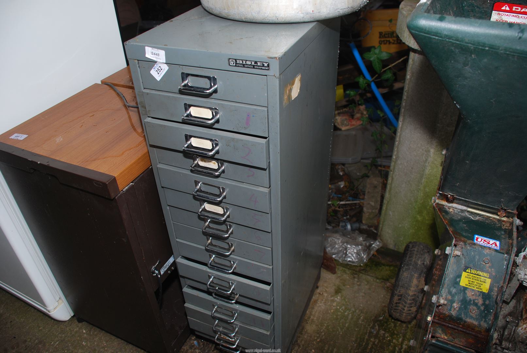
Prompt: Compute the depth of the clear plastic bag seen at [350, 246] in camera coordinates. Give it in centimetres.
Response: About 177.2 cm from the camera.

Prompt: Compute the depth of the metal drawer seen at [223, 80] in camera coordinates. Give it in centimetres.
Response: About 109.2 cm from the camera.

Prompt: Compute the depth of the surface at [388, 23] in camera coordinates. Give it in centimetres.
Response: About 200.9 cm from the camera.

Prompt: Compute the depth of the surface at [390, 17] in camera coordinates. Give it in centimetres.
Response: About 200.3 cm from the camera.

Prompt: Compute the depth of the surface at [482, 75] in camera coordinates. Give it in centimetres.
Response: About 104.6 cm from the camera.

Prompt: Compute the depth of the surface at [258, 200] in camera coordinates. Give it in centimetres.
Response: About 119.2 cm from the camera.

